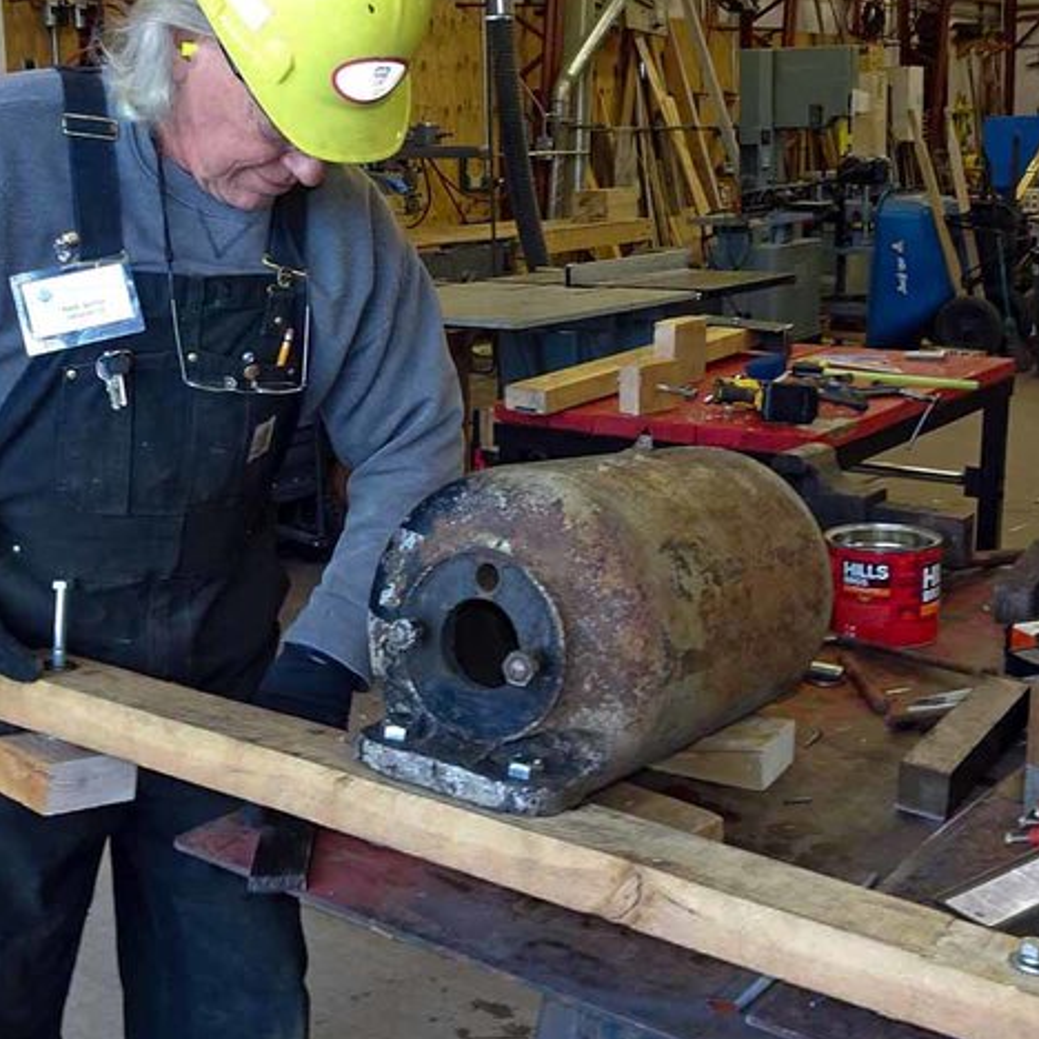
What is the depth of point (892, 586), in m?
1.80
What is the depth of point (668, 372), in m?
3.27
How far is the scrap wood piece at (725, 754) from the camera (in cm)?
134.6
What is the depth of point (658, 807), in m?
1.19
